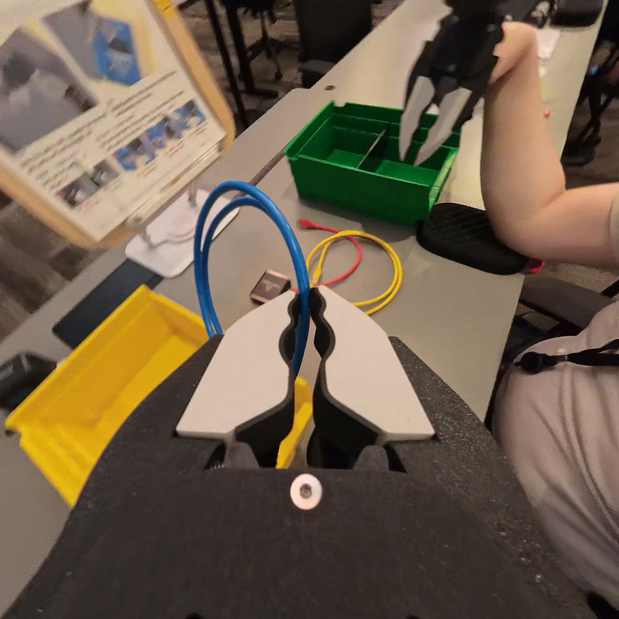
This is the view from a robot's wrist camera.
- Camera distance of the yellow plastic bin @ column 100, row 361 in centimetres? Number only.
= 36.2
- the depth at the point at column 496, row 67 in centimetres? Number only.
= 32.2
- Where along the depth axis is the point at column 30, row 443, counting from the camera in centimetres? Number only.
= 29.1
